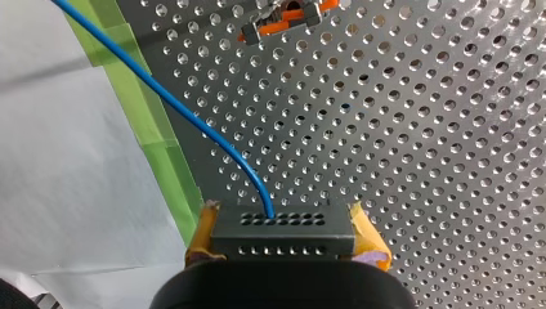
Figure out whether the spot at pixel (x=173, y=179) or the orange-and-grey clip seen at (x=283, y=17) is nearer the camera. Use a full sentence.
Of the orange-and-grey clip seen at (x=283, y=17) and the spot at pixel (x=173, y=179), the camera is closer to the orange-and-grey clip seen at (x=283, y=17).
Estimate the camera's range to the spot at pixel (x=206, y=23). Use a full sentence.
The range from the camera to the spot at pixel (x=206, y=23) is 0.313 m.
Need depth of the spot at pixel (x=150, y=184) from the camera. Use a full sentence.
The camera depth at the spot at pixel (x=150, y=184) is 0.407 m.
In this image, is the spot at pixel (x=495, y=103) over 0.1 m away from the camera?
Yes
